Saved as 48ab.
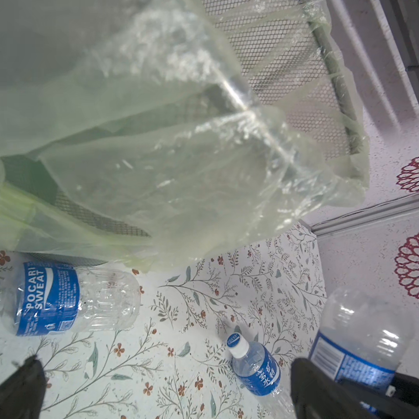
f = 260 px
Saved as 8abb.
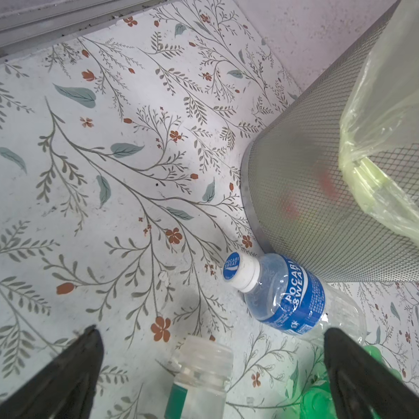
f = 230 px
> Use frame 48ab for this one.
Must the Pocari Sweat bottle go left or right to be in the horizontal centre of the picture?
Right.
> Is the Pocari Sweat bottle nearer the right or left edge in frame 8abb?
Right.
